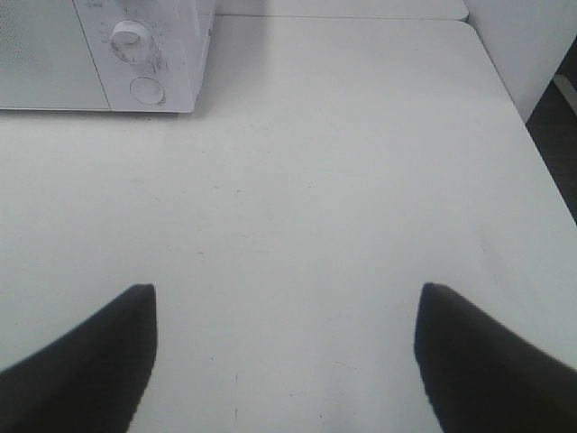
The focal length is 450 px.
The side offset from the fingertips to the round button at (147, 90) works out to 5.6 inches to the left.
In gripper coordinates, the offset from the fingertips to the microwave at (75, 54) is 8.0 inches to the left, 1.8 inches up and 14.8 inches forward.
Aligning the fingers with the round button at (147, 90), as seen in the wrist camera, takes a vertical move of 0.3 inches up.
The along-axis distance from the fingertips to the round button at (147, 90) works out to 15.6 inches.
